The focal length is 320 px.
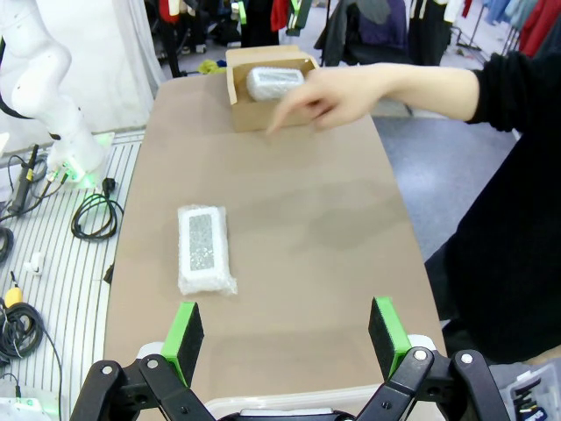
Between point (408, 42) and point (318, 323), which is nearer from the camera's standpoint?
point (318, 323)

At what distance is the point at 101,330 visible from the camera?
2.024 feet

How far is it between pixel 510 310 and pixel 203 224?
1.914 feet

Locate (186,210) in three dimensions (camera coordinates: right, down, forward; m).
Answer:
(-0.174, -0.012, 0.571)

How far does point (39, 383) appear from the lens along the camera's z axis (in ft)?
1.719

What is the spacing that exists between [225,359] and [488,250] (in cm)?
51.4

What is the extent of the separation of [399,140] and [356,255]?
5.753 ft

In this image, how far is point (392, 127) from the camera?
215.5 cm

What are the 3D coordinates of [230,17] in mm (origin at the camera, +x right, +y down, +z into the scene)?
(-295, -1153, 1591)

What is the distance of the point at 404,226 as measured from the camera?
0.613 m

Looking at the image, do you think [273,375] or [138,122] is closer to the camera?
[273,375]

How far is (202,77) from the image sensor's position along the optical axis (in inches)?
35.67

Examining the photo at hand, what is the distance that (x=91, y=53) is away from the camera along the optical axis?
148.5cm

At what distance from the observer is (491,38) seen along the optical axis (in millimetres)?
3319

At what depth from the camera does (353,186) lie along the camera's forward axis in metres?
0.670

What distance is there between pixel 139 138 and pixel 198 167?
394 mm

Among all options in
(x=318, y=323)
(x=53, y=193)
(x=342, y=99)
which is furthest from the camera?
(x=53, y=193)

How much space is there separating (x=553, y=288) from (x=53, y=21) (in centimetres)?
226.6

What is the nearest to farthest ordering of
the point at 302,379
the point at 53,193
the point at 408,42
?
the point at 302,379, the point at 53,193, the point at 408,42

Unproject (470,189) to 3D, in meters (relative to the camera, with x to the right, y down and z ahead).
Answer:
(1.257, -0.182, 1.868)

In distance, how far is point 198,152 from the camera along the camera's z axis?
72.6cm

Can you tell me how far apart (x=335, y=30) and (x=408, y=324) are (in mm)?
2040

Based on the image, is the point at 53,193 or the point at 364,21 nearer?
the point at 53,193
